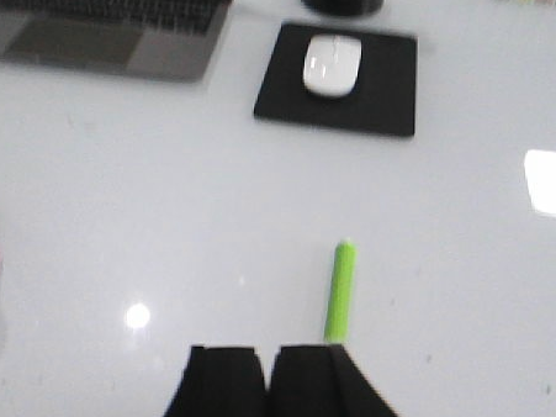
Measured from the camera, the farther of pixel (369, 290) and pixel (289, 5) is pixel (289, 5).
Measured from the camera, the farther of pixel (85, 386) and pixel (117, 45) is pixel (117, 45).
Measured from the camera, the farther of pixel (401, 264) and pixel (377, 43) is pixel (377, 43).
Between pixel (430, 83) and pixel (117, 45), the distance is 34.8 centimeters.
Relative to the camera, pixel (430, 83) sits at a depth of 67.5 centimeters.
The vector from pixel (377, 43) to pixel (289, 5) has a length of 14.0 centimeters.
